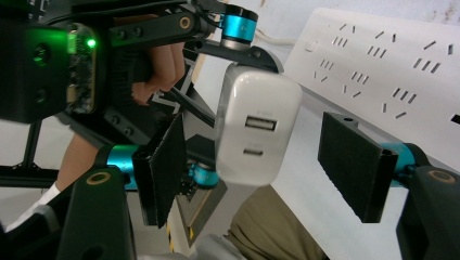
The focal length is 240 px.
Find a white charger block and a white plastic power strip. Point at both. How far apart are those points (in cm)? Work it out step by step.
White charger block: pixel (260, 95), depth ≈ 8.3 cm
White plastic power strip: pixel (378, 62), depth ≈ 20.4 cm
Offset across the image ≈ 12.8 cm
Depth offset = 20.4 - 8.3 = 12.1 cm
Straight-line distance = sqrt(offset across the image^2 + depth offset^2) = sqrt(12.8^2 + 12.1^2) = 17.6 cm
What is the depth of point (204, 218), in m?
1.812
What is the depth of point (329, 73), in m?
0.242
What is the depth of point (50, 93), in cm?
11.5
